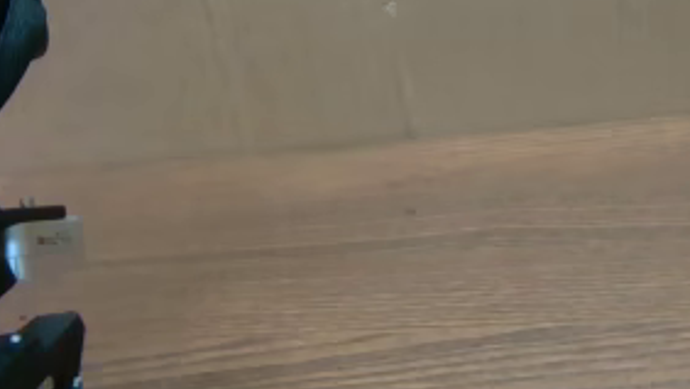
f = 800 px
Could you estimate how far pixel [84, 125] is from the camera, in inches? 29.3 inches.
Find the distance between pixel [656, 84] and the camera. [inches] 22.7 inches.
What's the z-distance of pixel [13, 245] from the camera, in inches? 13.3 inches.
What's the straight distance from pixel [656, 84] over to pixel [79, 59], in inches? 18.9 inches.
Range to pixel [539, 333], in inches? 15.6 inches.
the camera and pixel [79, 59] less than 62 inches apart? Yes.
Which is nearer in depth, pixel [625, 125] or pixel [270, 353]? Pixel [270, 353].
